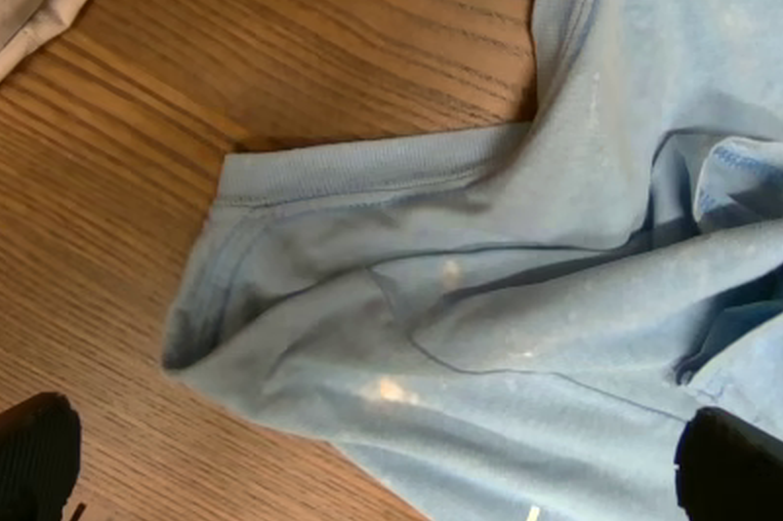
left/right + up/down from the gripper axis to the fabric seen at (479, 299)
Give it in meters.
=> right by 0.03 meters, down by 0.05 meters
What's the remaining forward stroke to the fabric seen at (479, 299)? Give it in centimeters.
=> 11 centimeters
